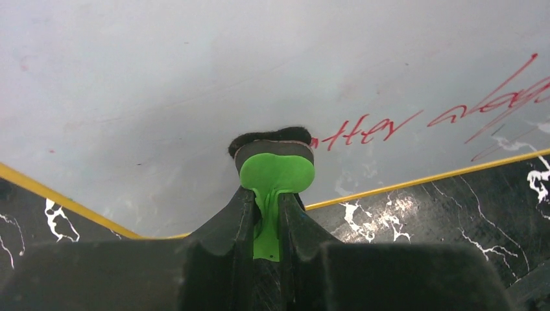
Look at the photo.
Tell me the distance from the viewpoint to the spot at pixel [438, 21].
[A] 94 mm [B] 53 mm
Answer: A
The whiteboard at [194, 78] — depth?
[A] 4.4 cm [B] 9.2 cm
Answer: B
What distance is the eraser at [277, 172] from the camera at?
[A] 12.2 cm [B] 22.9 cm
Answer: A
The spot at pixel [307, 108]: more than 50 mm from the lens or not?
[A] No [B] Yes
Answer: B
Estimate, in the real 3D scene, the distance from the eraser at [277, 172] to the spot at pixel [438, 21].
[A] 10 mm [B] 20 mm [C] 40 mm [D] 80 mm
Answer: D
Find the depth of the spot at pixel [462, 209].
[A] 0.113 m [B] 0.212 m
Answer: B
